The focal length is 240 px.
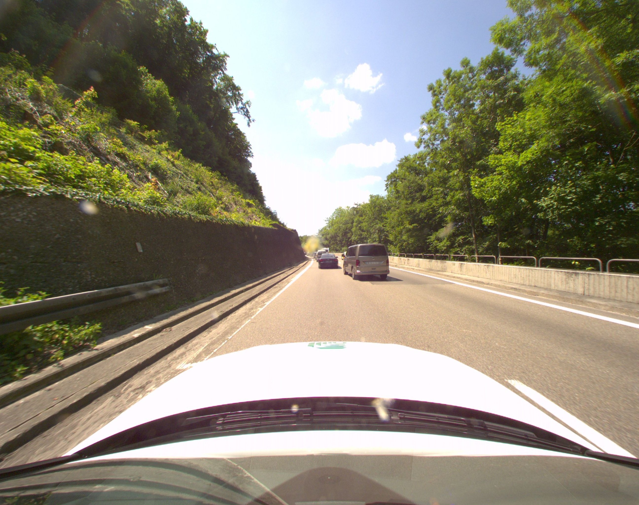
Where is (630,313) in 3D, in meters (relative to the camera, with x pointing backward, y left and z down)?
(-5.52, -7.09, 1.41)

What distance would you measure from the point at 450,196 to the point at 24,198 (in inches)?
1046

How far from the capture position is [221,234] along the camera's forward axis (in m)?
9.99

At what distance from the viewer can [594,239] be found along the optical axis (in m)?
10.3

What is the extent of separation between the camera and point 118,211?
16.7 ft

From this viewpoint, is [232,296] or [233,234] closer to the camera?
[232,296]

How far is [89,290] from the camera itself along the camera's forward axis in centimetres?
370

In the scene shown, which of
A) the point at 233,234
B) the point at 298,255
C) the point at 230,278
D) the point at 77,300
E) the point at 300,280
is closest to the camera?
the point at 77,300

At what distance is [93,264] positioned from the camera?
4.14 m

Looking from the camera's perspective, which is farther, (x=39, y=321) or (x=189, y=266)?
(x=189, y=266)

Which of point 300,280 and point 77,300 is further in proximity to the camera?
point 300,280

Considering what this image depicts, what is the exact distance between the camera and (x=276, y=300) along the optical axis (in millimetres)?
7519

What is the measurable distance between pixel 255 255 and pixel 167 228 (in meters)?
7.14

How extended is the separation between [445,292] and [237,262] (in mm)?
8629

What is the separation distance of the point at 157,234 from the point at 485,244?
22.9 meters

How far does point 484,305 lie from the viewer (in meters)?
6.55

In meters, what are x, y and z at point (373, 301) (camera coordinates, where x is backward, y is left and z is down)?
(-7.19, -1.47, 1.49)

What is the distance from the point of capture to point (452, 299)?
289 inches

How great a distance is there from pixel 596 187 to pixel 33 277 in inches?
705

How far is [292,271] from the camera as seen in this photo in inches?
718

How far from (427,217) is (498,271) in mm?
21835

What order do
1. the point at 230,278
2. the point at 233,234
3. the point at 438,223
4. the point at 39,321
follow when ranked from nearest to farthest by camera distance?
the point at 39,321 → the point at 230,278 → the point at 233,234 → the point at 438,223

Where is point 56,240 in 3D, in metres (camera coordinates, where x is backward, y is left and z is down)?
(-3.95, 4.42, -0.18)
